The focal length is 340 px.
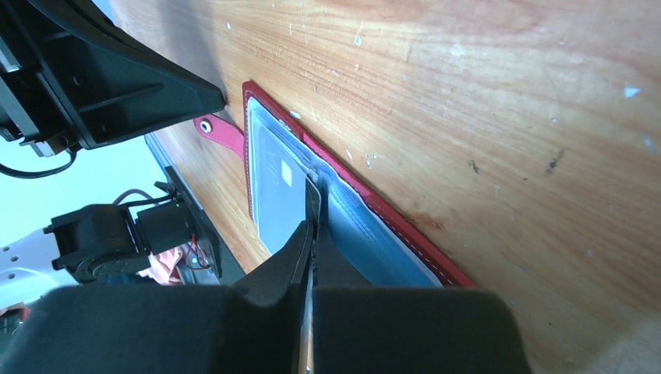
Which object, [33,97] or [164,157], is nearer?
[33,97]

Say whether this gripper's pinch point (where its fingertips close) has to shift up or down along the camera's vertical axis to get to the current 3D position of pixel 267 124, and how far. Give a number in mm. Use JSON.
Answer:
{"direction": "up", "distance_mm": 49}

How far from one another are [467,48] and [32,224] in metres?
0.811

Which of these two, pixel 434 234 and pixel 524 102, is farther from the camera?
pixel 434 234

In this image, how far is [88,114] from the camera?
196 mm

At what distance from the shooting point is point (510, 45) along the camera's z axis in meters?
0.068

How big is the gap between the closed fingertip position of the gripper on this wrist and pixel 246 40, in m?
0.099

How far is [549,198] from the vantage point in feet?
0.235

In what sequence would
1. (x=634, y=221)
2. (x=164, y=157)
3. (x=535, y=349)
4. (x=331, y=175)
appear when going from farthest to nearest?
(x=164, y=157) → (x=331, y=175) → (x=535, y=349) → (x=634, y=221)

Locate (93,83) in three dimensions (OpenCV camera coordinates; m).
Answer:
(-0.137, -0.060, 0.195)

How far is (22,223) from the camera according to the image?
0.615 meters

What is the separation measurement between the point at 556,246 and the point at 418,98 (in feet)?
0.160

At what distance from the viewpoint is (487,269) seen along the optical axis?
0.299 ft

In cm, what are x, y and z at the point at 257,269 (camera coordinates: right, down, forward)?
(-1.9, 2.3, 9.0)

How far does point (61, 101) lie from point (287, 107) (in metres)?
0.137

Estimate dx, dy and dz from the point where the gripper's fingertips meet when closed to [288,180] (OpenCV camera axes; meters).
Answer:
(-0.013, -0.022, 0.014)

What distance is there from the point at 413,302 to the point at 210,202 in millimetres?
360

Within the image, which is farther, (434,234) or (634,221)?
(434,234)

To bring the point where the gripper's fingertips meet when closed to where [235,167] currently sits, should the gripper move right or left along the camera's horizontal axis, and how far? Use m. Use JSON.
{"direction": "left", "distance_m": 0.063}

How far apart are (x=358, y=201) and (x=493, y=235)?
4.8 centimetres

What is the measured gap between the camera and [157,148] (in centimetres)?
56.6

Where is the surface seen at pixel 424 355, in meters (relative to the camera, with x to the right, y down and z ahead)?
(0.009, 0.015, 0.029)

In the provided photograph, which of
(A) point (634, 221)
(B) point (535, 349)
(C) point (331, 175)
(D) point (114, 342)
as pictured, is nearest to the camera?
(D) point (114, 342)

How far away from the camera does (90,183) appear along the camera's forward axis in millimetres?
654

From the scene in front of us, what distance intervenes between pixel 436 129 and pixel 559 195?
3.3 cm

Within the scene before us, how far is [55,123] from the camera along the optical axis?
0.638 ft

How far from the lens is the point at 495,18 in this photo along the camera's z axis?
0.069 m
